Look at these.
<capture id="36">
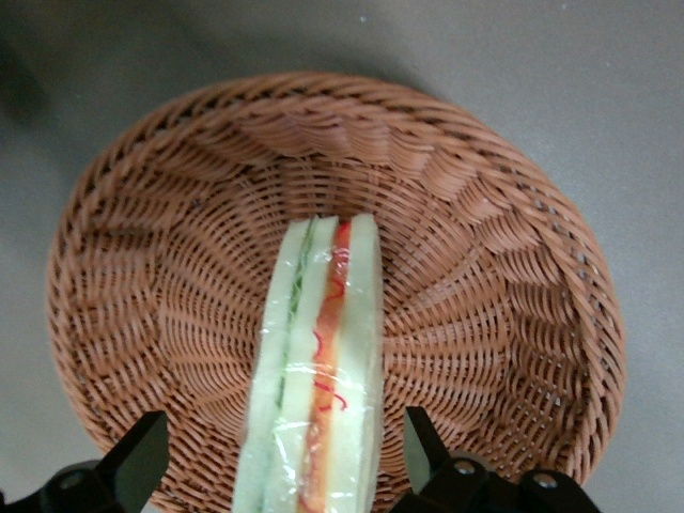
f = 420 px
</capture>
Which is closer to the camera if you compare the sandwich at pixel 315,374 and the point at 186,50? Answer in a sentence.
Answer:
The sandwich at pixel 315,374 and the point at 186,50 differ in depth, and the closer of them is the sandwich at pixel 315,374.
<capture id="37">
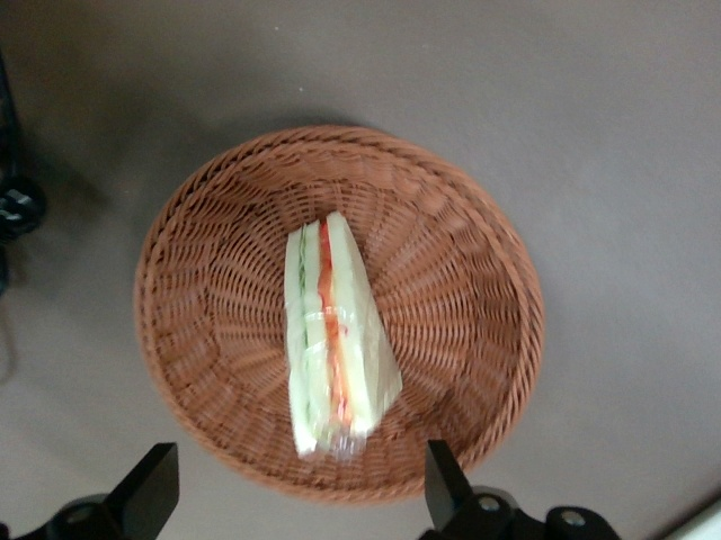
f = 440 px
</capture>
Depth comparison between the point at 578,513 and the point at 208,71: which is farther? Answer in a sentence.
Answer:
As for the point at 578,513 and the point at 208,71, the farther away is the point at 208,71.
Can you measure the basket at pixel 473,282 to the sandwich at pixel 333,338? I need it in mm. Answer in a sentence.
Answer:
The distance from the basket at pixel 473,282 to the sandwich at pixel 333,338 is 125 millimeters.
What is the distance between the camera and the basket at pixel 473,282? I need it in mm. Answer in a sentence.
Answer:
From the lens, the basket at pixel 473,282 is about 331 millimeters away.
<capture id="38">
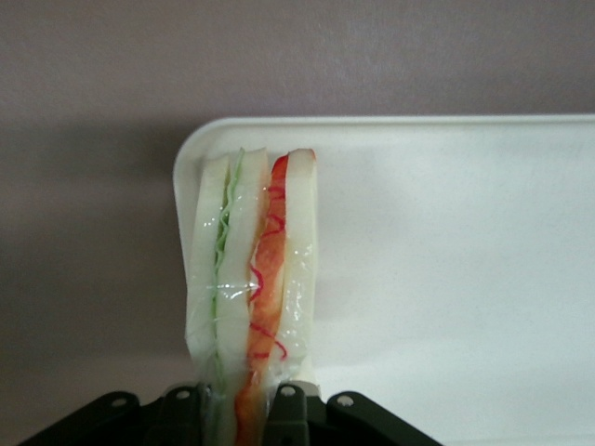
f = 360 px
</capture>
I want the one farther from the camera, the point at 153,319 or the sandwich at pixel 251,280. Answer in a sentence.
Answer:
Between the point at 153,319 and the sandwich at pixel 251,280, the object deeper in the scene is the point at 153,319.
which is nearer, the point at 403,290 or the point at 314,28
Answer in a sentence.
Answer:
Measured from the camera, the closer of the point at 403,290 and the point at 314,28 is the point at 314,28.
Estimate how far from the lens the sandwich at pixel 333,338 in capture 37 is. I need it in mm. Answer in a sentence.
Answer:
Measured from the camera, the sandwich at pixel 333,338 in capture 37 is 266 millimeters away.
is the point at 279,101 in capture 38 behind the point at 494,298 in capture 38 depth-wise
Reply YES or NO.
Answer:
NO
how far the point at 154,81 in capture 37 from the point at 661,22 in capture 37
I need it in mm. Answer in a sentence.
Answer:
The straight-line distance between the point at 154,81 in capture 37 and the point at 661,22 in capture 37 is 350 millimeters.
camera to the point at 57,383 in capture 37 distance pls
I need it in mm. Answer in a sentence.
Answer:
From the lens, the point at 57,383 in capture 37 is about 416 millimeters away.
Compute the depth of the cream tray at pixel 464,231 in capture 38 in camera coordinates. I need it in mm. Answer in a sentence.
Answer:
The estimated depth of the cream tray at pixel 464,231 in capture 38 from the camera is 226 millimeters.
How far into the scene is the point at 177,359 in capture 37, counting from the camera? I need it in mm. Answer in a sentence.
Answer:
The distance from the camera to the point at 177,359 in capture 37 comes out to 346 millimeters.
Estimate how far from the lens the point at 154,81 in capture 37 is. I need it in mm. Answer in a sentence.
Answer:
The point at 154,81 in capture 37 appears at a camera distance of 322 millimeters.
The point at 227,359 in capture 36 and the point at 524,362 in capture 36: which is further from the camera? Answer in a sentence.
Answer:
Of the point at 227,359 in capture 36 and the point at 524,362 in capture 36, the one with the larger depth is the point at 227,359 in capture 36.
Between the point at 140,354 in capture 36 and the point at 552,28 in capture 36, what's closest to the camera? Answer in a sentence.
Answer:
Looking at the point at 140,354 in capture 36 and the point at 552,28 in capture 36, the camera sits closer to the point at 552,28 in capture 36.
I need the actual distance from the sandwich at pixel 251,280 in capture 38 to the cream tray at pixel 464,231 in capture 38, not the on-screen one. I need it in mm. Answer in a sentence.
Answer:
In the real scene, the sandwich at pixel 251,280 in capture 38 and the cream tray at pixel 464,231 in capture 38 are separated by 157 millimeters, point to point.
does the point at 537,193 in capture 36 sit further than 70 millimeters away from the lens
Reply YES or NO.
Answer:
YES
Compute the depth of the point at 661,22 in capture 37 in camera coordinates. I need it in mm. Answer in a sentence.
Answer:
The range from the camera to the point at 661,22 in capture 37 is 280 millimeters.
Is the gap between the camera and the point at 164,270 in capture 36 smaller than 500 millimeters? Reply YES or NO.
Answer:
YES
